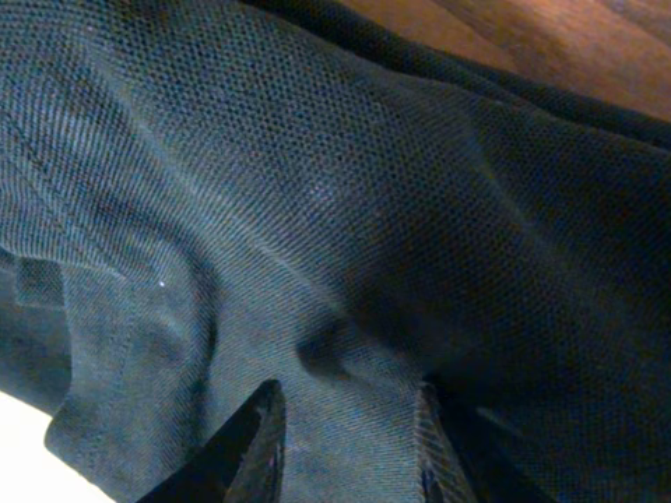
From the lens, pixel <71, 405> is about 15 centimetres away.
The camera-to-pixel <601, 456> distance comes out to 10 centimetres.
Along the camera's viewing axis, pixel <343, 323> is 11 centimetres out.
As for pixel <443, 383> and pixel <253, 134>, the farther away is pixel <443, 383>.
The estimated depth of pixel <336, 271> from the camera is 9 centimetres.
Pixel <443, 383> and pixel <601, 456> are 4 centimetres apart.
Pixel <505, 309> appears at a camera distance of 9 centimetres.
